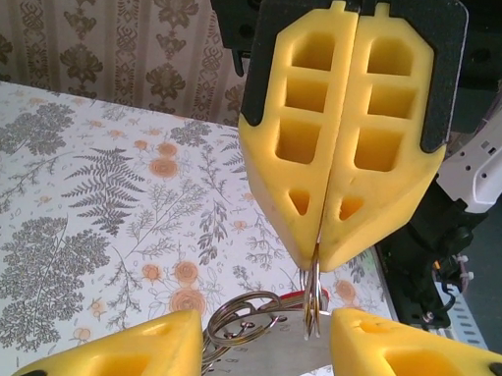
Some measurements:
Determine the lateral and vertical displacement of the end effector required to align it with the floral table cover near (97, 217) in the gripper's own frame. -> left by 0.200 m and down by 0.165 m
